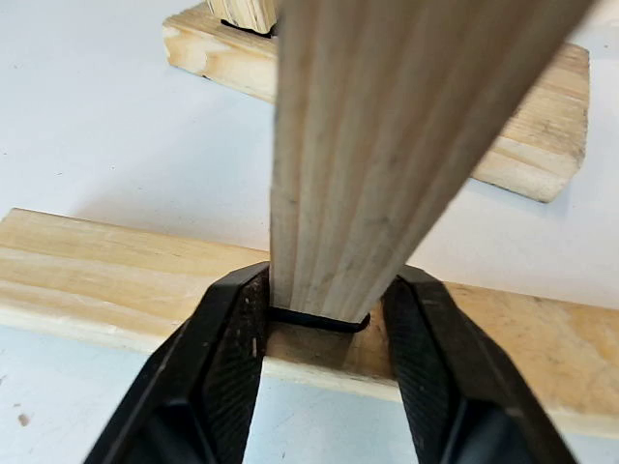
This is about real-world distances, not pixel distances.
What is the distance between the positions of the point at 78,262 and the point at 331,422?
0.104 metres

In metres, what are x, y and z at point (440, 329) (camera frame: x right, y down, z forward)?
(0.025, 0.016, 0.061)

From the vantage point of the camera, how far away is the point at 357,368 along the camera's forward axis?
0.277ft

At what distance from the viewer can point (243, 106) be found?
0.186 meters

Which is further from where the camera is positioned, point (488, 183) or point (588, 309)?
point (488, 183)

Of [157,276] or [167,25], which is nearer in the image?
[157,276]

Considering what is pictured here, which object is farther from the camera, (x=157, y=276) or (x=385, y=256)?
(x=157, y=276)

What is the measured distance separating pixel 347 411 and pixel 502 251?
0.325ft

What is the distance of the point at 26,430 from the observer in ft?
0.317

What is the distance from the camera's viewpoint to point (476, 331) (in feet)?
0.201

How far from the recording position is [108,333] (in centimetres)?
9.4

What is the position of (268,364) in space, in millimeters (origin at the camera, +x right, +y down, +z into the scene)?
(-15, 34, 87)

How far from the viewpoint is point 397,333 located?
80 millimetres

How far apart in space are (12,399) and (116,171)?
0.344ft

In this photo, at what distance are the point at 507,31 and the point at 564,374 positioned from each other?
0.094 m

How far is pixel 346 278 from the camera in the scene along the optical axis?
6.5 cm

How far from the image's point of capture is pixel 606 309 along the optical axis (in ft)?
0.328

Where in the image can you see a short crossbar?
(387, 146)
